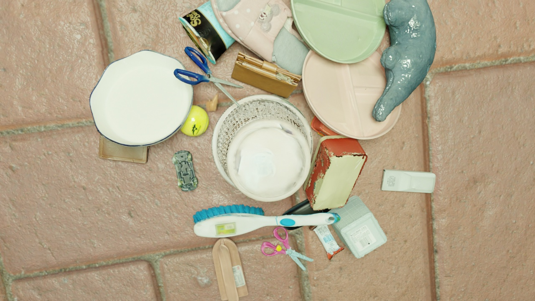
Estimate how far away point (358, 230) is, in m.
0.804
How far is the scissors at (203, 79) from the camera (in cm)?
77.3
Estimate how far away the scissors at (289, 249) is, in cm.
90.0
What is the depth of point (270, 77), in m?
0.765
